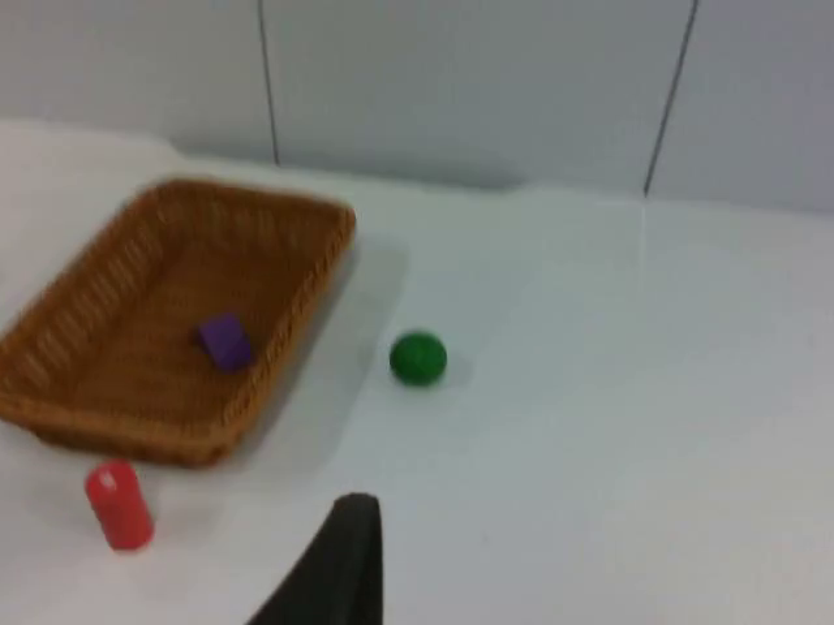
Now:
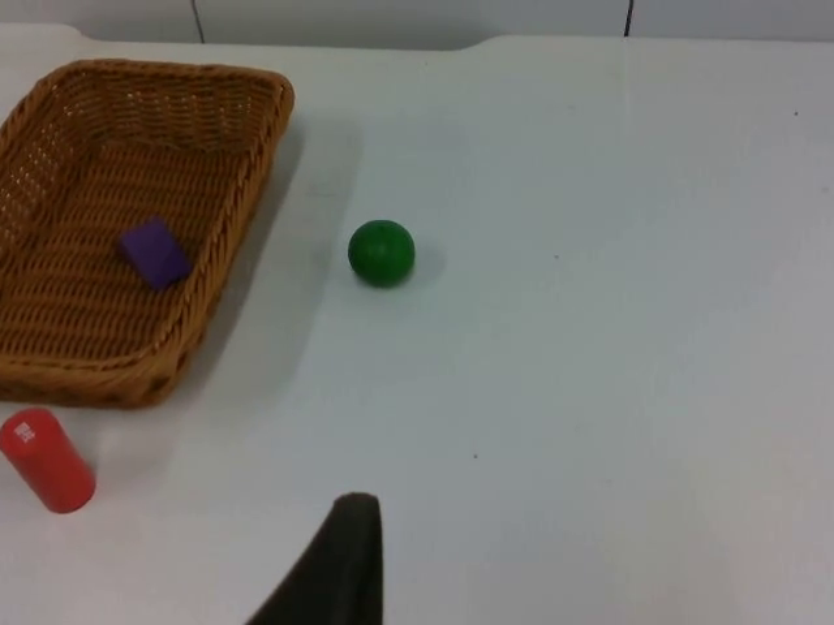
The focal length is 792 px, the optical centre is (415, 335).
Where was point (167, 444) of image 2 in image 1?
[219, 504]
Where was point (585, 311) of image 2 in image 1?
[590, 426]
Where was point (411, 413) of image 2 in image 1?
[431, 498]
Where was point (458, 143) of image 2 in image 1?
[490, 272]
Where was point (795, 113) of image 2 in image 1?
[788, 274]
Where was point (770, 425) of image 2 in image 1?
[745, 540]
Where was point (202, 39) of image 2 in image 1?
[277, 161]
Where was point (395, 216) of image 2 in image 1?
[432, 327]
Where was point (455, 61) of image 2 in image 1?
[494, 202]
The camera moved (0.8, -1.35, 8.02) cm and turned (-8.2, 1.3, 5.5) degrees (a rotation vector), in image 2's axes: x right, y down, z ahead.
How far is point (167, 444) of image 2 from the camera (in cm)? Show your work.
Match in image 1: (219, 504)
Lens distortion: small
With the camera's turn undone = (219, 504) rotated by (8.2, -1.3, -5.5) degrees = (216, 407)
Disparity in x = 216 − 167 = 49 px
Pixels from centre = 216 − 415 = -199 px
Depth = (focal length × move right − pixels from centre × move ahead) / disparity = (792 × 0.8 − (-199) × 8.02) / 49 = (633.6 − (-1595.98)) / 49 = 2229.58 / 49 = 45.5 cm
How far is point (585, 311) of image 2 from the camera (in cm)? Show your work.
Match in image 1: (590, 426)
Lens distortion: small
With the camera's turn undone = (590, 426) rotated by (8.2, -1.3, -5.5) degrees = (573, 296)
Disparity in y = 296 − 311 = -15 px
Pixels from centre = 296 − 335 = -39 px
Depth = (focal length × move down − pixels from centre × move ahead) / disparity = (792 × (-1.35) − (-39) × 8.02) / (-15) = (-1069.2 − (-312.78)) / (-15) = -756.42 / (-15) = 50.4 cm
